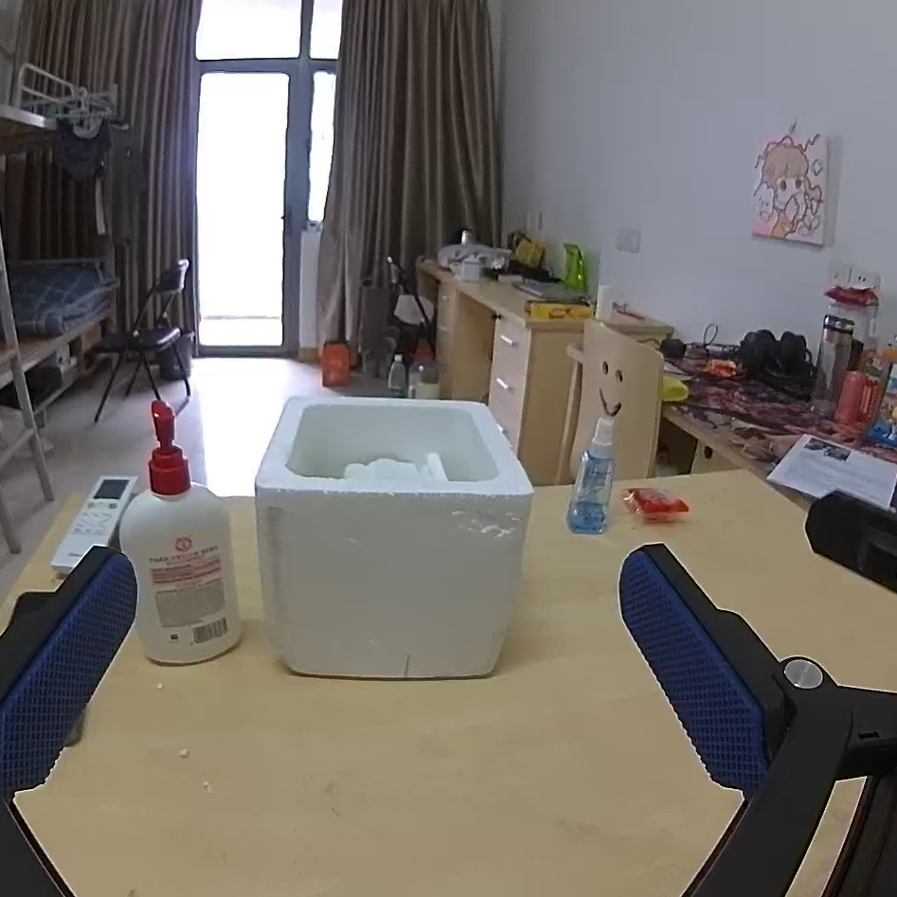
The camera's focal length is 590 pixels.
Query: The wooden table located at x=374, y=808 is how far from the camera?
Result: 28.0 cm.
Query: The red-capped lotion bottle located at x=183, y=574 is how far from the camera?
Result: 36.5 cm.
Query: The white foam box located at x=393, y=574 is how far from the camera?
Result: 36.1 cm.
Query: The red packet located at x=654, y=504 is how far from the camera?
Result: 61.4 cm.
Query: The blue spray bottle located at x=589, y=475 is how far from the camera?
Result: 58.9 cm.
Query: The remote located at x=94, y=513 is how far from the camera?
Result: 54.6 cm.
